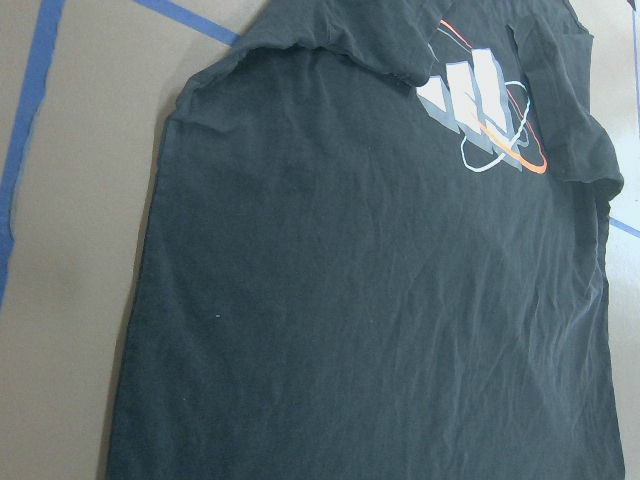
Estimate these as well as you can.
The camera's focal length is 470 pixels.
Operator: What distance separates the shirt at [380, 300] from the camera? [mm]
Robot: 339 mm.
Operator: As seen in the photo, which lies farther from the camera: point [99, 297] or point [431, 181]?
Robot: Point [431, 181].
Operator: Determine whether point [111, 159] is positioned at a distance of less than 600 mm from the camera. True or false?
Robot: True.
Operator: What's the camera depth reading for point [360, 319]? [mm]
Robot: 326 mm.
